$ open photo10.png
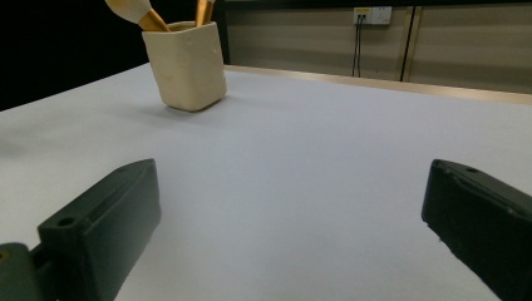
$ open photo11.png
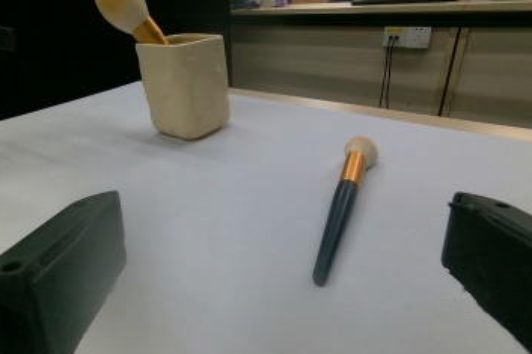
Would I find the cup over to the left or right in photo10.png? left
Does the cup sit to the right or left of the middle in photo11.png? left
